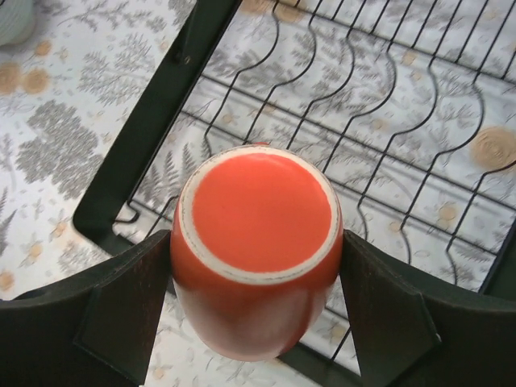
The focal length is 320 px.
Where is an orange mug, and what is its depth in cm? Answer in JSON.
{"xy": [258, 218], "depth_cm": 11.1}
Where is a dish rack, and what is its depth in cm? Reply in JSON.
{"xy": [157, 109], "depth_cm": 25.4}
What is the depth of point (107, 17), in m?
0.339
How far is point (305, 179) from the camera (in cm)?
12.1
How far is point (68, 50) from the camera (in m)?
0.341
